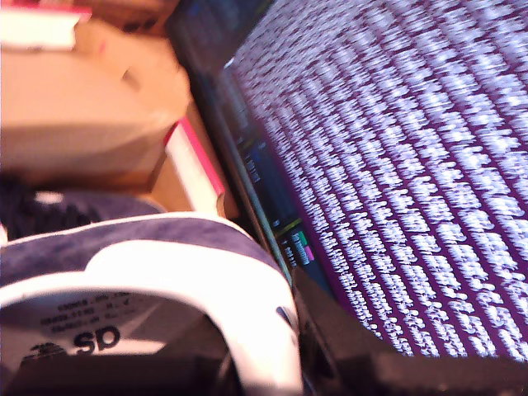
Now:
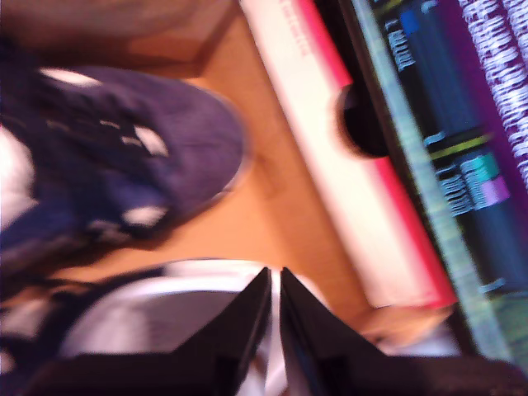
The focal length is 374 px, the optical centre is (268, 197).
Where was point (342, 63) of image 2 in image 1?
[223, 180]
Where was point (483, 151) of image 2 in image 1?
[299, 228]
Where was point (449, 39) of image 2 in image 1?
[274, 164]
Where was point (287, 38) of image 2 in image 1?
[190, 168]
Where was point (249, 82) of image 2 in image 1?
[174, 196]
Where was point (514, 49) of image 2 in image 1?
[302, 167]
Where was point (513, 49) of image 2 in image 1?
[301, 167]
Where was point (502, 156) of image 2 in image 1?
[308, 230]
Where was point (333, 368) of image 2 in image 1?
on the gripper
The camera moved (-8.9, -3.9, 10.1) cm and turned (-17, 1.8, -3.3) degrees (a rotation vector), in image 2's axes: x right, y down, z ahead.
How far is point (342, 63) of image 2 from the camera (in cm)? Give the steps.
Match in image 1: (223, 180)
Lens distortion: small
With the camera's turn undone = (223, 180) rotated by (17, -1.8, 3.3) degrees = (212, 60)
Parallax in x = 212 - 342 = -130 px
Pixels from centre = 212 - 268 = -56 px
Depth = (focal length * move right - pixels from centre * move ahead) / parallax = (374 * (-8.9) - (-56) * 10.1) / (-130) = (-3328.6 - (-565.6)) / (-130) = -2763 / (-130) = 21.3 cm
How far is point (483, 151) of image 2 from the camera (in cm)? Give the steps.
Match in image 1: (299, 228)
Lens distortion: small
With the camera's turn undone = (299, 228) rotated by (17, -1.8, 3.3) degrees = (289, 117)
Parallax in x = 289 - 483 = -194 px
Pixels from centre = 289 - 268 = 21 px
Depth = (focal length * move right - pixels from centre * move ahead) / parallax = (374 * (-8.9) - 21 * 10.1) / (-194) = (-3328.6 - 212.1) / (-194) = -3540.7 / (-194) = 18.3 cm
